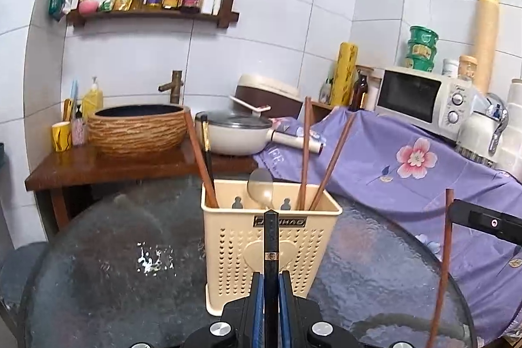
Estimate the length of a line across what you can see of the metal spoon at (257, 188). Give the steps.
Actual size ≈ 3.0 cm
Opposite edges: (247, 188), (273, 188)
Size in pixels = 273 - 247 = 26 px
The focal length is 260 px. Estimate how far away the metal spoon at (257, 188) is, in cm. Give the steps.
Depth = focal length * actual size / size in pixels = 260 * 3.0 / 26 = 30.0 cm
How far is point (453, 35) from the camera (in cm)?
88.7
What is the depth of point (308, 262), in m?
0.29
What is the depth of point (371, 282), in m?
0.41
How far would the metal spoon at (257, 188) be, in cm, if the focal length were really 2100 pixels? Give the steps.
Depth = focal length * actual size / size in pixels = 2100 * 3.0 / 26 = 242.3 cm
